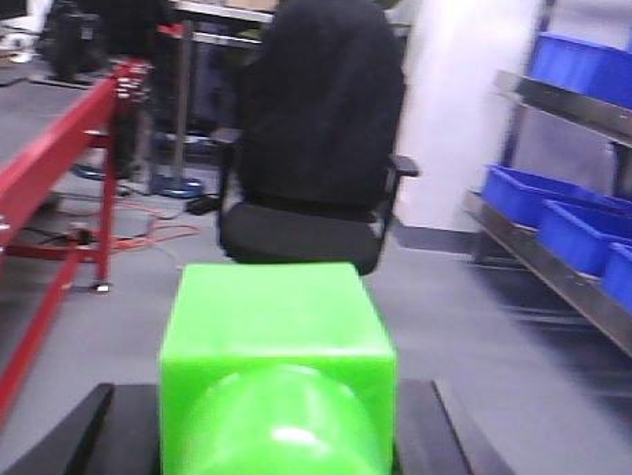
Point <415, 205> lies at roughly 10 feet from the camera.
From where the picture was taken, point <296, 53> is about 7 feet away.
Behind the green block at <277, 348>, at a greater camera distance, sits point <618, 101>, by 7 feet.
Point <599, 198> lies at roughly 9 feet from the camera.
